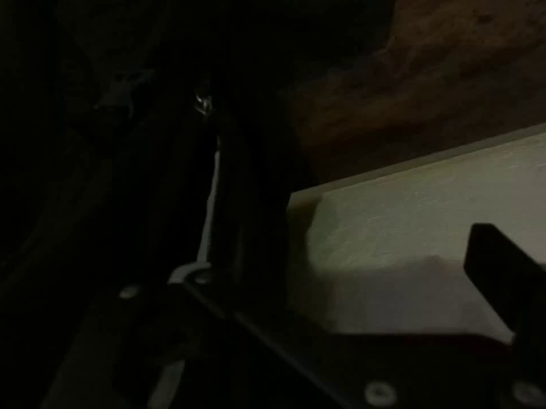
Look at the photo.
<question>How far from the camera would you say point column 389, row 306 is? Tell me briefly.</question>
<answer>Looks like 30.0 cm.</answer>
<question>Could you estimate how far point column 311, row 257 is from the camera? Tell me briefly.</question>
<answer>Its depth is about 37.6 cm.</answer>
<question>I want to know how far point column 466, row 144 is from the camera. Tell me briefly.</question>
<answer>I'd estimate 35.2 cm.</answer>
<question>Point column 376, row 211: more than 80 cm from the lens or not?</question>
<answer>no</answer>
